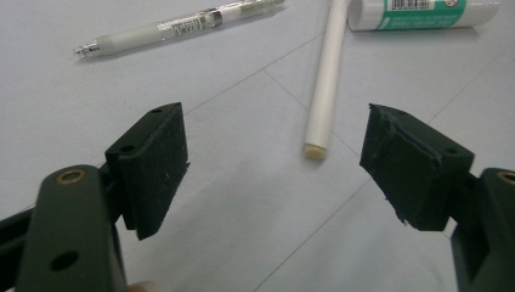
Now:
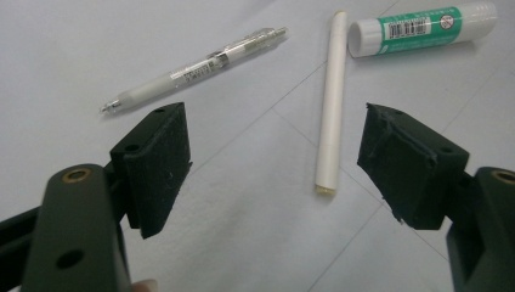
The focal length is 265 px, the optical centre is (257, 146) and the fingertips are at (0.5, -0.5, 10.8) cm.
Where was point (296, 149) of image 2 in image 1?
[286, 110]
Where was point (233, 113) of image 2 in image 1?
[221, 70]
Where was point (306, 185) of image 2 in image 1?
[294, 147]
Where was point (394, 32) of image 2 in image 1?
[396, 3]
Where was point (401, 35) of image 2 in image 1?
[403, 8]
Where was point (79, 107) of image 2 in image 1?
[52, 49]
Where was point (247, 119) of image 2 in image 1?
[235, 77]
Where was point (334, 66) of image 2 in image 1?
[332, 37]
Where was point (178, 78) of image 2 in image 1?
[166, 30]
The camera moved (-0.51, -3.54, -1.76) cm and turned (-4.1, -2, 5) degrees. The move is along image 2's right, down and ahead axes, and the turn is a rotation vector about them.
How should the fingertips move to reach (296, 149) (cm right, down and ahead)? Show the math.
Same point in image 1: (286, 110)
Lens distortion: small
Without the rotation = (286, 110) rotated by (4.1, 2, -5) degrees = (292, 87)
Shift in y = 87 - 149 = -62 px
Pixels from centre = 87 - 146 = -59 px
Depth = (focal length · move down - pixels from centre · move ahead) / shift = (265 · (-3.54) - (-59) · (-1.76)) / (-62) = (-938.1 - 103.84) / (-62) = -1041.94 / (-62) = 16.8 cm
Right of the camera = (x - centre x) · depth / focal length = (296 - 257) · 16.8 / 265 = 2.5 cm
Down from the camera = (y - centre y) · depth / focal length = (149 - 146) · 16.8 / 265 = 0.2 cm
Offset = (right, down, depth) - fingertips = (2.5, 0.2, 16.8) - (0.5, -0.5, 10.8) = (2.0, 0.7, 6.0) cm
Between the fingers? no
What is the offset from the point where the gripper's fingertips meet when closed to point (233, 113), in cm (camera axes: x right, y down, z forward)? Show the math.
Same point in image 1: (221, 70)
Lens distortion: small
Without the rotation = (221, 70) rotated by (4.1, 2, -5) degrees = (222, 53)
Shift in y = 53 - 113 = -60 px
Pixels from centre = 53 - 146 = -93 px
Depth = (focal length · move down - pixels from centre · move ahead) / shift = (265 · (-3.54) - (-93) · (-1.76)) / (-60) = (-938.1 - 163.68) / (-60) = -1101.78 / (-60) = 18.4 cm
Right of the camera = (x - centre x) · depth / focal length = (233 - 257) · 18.4 / 265 = -1.7 cm
Down from the camera = (y - centre y) · depth / focal length = (113 - 146) · 18.4 / 265 = -2.3 cm
Offset = (right, down, depth) - fingertips = (-1.7, -2.3, 18.4) - (0.5, -0.5, 10.8) = (-2.2, -1.8, 7.6) cm
Between the fingers? no
